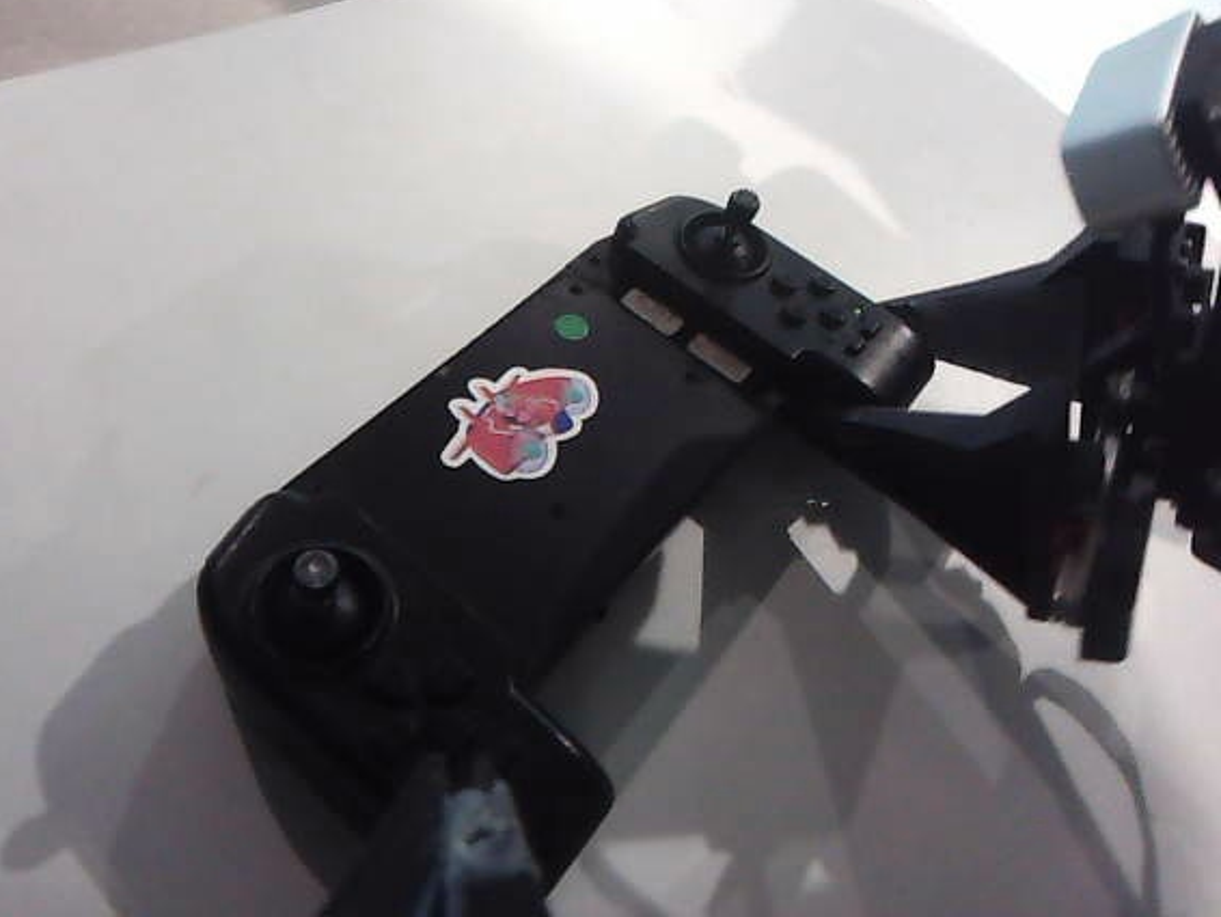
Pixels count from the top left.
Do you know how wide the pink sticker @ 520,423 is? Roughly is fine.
4cm
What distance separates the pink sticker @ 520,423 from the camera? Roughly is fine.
27cm
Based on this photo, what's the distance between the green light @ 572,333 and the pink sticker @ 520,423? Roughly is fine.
4cm
